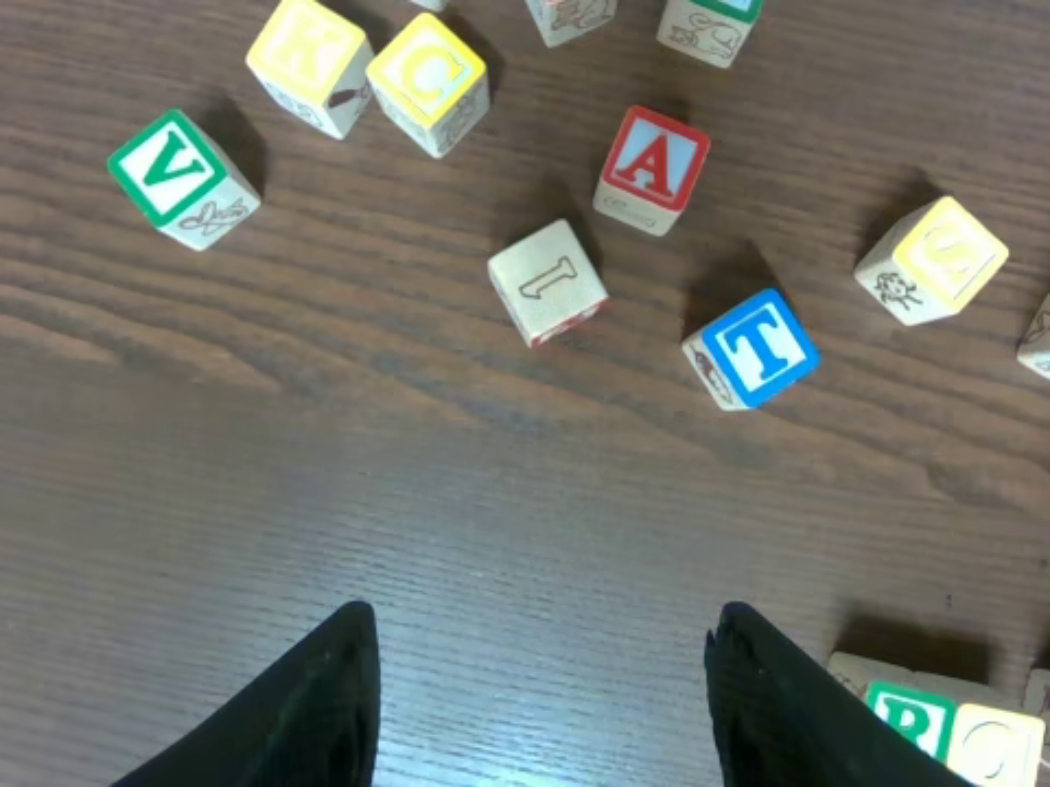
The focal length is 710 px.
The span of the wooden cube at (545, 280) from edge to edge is 3.1 centimetres.
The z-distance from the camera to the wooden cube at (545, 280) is 23.0 centimetres.
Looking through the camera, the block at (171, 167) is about 23.0 centimetres away.
